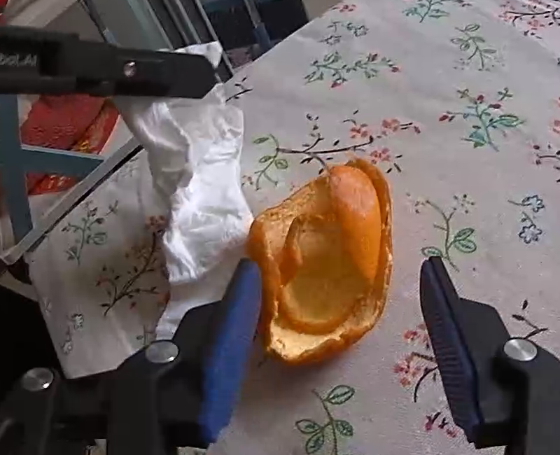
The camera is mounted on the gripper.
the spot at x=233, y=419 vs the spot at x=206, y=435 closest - the spot at x=206, y=435
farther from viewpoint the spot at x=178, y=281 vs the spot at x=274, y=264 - the spot at x=178, y=281
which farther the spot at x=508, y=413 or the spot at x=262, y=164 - the spot at x=262, y=164
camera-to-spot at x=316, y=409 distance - 14.5 centimeters
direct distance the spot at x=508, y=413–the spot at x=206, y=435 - 5.3 centimeters
